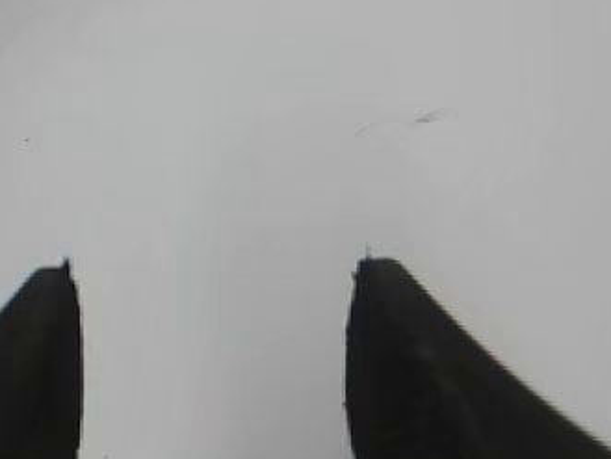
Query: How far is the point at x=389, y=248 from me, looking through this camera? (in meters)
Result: 0.354 meters
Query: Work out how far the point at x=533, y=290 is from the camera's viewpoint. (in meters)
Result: 0.348 meters
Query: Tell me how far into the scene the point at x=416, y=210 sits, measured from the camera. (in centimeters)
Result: 36.1 centimeters
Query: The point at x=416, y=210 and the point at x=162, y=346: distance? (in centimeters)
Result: 11.1 centimeters
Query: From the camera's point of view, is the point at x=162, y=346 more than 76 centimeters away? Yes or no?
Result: no
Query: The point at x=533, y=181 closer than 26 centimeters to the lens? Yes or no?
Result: no
